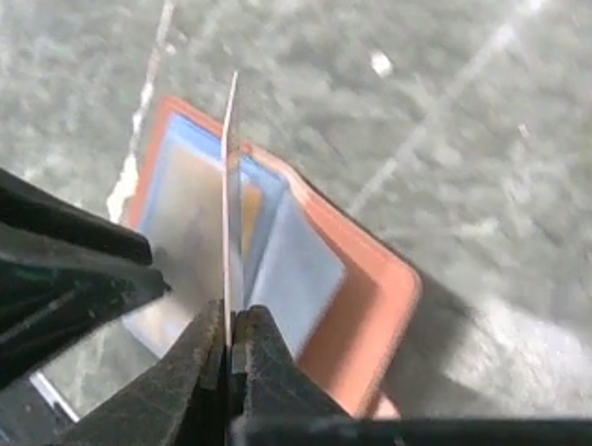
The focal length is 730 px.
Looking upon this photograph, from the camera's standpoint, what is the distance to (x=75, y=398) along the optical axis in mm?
379

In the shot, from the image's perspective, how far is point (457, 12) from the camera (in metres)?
0.23

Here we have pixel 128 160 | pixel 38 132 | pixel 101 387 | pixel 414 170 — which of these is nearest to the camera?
pixel 414 170

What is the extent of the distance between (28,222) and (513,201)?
0.545 ft

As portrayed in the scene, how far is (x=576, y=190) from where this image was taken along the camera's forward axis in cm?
20.4

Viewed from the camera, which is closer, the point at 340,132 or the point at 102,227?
the point at 340,132

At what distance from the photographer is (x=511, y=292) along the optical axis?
0.22m

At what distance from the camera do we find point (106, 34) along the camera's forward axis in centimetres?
34.8

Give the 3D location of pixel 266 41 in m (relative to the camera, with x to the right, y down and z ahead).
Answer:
(-0.012, -0.069, 0.280)

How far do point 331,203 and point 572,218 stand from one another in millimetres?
84

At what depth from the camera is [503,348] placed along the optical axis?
0.22 m

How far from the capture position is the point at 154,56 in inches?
12.76

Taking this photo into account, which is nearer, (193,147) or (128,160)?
(193,147)

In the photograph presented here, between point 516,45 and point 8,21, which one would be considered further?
point 8,21

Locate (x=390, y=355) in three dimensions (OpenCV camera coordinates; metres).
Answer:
(0.031, 0.044, 0.241)

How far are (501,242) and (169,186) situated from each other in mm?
148

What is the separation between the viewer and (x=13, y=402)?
1.369ft

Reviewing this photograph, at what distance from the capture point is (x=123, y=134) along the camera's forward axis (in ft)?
1.12

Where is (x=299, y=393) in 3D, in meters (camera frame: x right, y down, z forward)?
(0.000, 0.022, 0.096)

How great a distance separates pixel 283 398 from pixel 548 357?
5.49 inches

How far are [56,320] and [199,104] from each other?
0.11 metres

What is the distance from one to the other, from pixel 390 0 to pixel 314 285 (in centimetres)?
9.9

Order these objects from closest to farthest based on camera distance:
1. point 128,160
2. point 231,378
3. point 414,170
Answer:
point 231,378
point 414,170
point 128,160
